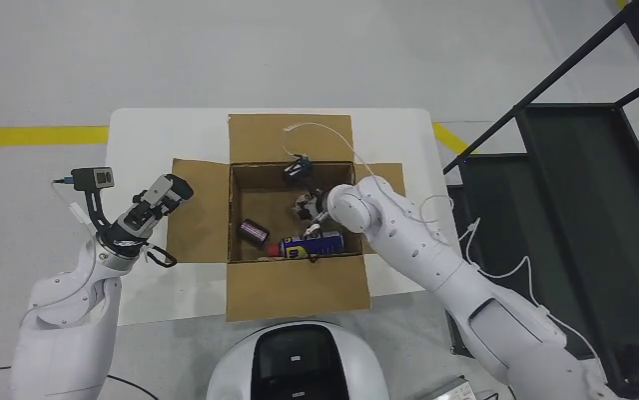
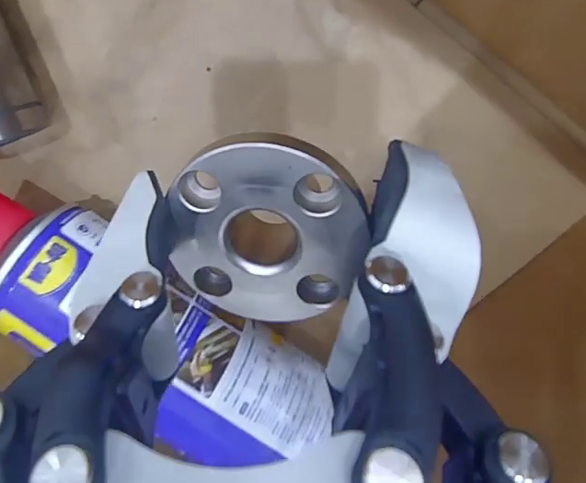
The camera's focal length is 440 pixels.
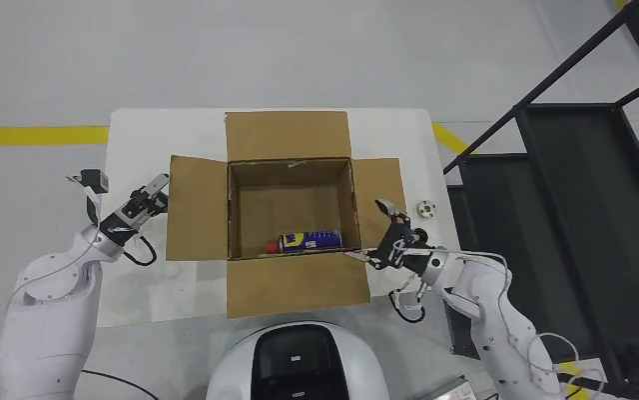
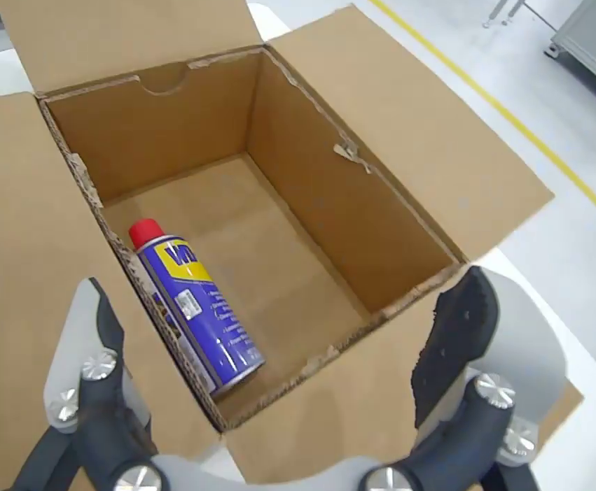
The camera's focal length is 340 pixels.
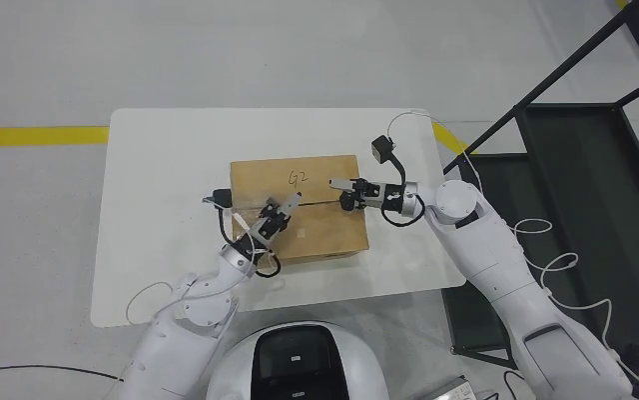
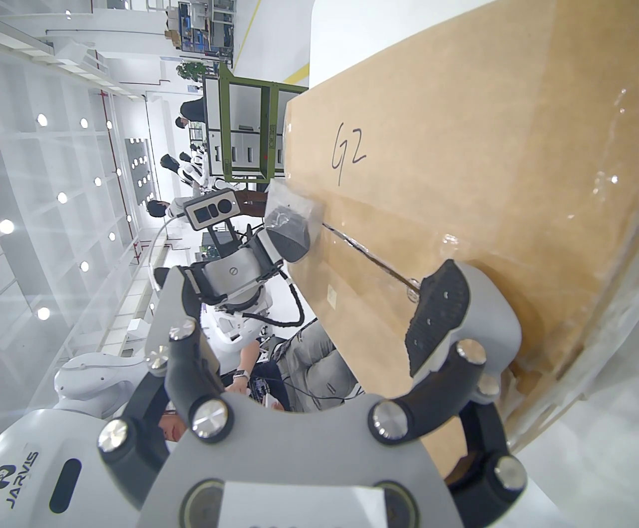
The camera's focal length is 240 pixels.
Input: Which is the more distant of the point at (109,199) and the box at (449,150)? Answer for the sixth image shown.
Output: The point at (109,199) is the farther one.
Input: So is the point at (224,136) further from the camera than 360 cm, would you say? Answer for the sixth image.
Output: no
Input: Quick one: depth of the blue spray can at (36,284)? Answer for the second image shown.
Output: It's about 15.8 cm away.
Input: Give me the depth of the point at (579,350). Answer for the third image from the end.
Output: 47.5 cm from the camera.
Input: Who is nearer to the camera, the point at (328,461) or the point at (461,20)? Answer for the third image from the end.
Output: The point at (328,461) is closer to the camera.
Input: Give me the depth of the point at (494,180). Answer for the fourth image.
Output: Depth: 31.7 cm.
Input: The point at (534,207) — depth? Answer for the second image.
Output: Estimated at 19.3 cm.
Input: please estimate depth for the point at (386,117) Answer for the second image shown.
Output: Depth: 18.1 cm.
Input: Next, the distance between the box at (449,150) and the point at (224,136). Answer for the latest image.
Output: Best guess: 183.3 cm.
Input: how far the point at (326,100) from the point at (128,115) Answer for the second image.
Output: It comes to 8.9 cm.
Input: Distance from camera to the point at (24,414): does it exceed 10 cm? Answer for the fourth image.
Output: yes
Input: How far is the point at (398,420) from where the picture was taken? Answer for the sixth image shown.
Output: That's 5.5 cm.
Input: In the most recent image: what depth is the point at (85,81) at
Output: I'd estimate 471.2 cm.
